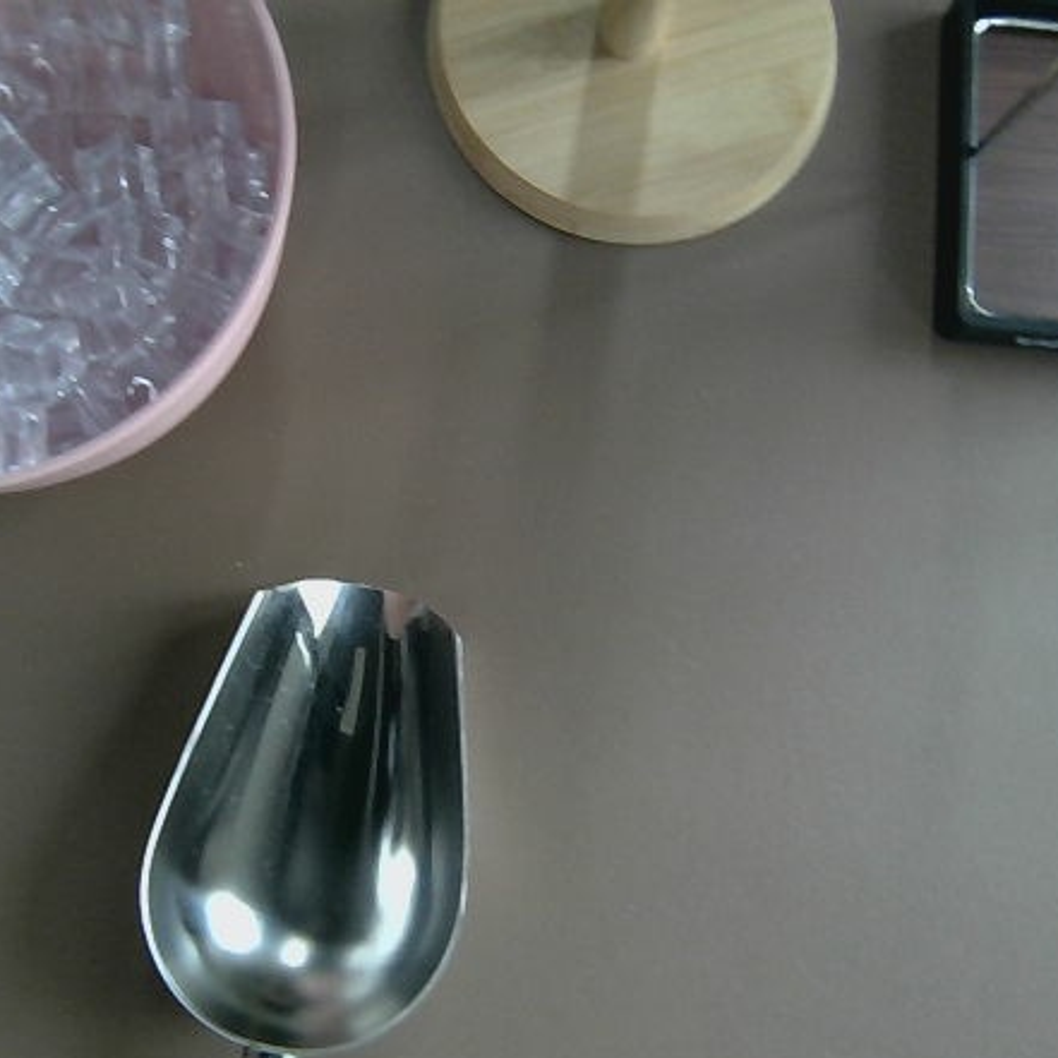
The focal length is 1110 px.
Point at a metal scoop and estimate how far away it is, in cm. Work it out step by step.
Pixel: (301, 893)
Endpoints: (302, 581), (302, 1054)
Apparent span = 1054 - 581 = 473 px
Physical span ≈ 14.8 cm
Distance from the camera = focal length * physical span / apparent span = 1110 * 14.8 / 473 = 34.7 cm
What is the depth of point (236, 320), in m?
0.304
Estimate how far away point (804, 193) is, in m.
0.412
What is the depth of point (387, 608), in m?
0.382
